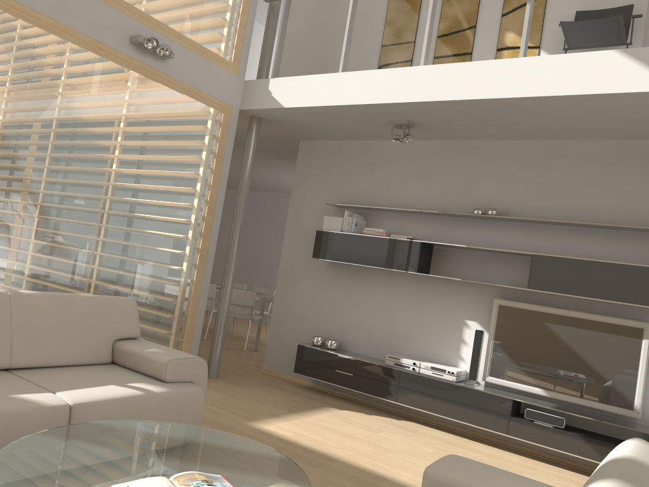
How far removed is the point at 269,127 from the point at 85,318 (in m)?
3.29

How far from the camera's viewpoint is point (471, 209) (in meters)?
5.30

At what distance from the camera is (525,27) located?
4.16 meters

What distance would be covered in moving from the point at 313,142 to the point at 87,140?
2740 millimetres

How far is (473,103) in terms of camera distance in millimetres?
4358

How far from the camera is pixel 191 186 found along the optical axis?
17.1 feet

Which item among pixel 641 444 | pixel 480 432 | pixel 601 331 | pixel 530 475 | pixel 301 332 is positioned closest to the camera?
pixel 641 444

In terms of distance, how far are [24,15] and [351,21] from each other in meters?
2.65

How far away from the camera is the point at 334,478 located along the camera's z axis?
3424mm

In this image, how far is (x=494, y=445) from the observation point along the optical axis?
15.8 ft

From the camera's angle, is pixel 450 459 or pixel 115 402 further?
pixel 115 402

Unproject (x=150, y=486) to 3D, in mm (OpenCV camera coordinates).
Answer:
(-605, 846, 1956)

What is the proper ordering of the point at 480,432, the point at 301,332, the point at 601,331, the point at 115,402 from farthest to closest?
1. the point at 301,332
2. the point at 480,432
3. the point at 601,331
4. the point at 115,402

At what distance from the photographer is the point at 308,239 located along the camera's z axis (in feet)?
20.7

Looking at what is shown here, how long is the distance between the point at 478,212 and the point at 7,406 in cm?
398

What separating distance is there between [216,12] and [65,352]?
11.3ft

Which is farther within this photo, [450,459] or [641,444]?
[450,459]

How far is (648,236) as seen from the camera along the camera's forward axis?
446cm

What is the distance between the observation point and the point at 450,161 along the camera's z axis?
5.48 metres

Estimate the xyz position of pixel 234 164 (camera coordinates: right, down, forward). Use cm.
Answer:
(-144, -126, 897)

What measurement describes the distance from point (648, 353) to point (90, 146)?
180 inches

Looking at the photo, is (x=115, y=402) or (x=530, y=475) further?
(x=530, y=475)

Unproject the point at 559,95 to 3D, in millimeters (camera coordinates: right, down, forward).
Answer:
(1634, -1030, 3912)
